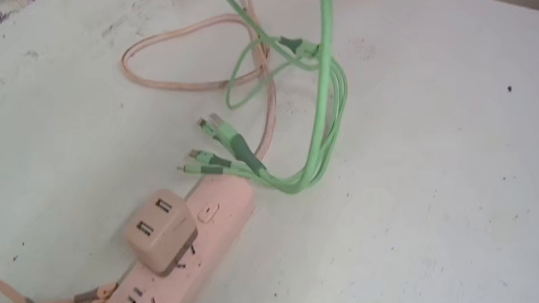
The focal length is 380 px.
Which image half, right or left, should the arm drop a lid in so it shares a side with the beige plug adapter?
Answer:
left
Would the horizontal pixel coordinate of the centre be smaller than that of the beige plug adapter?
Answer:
no
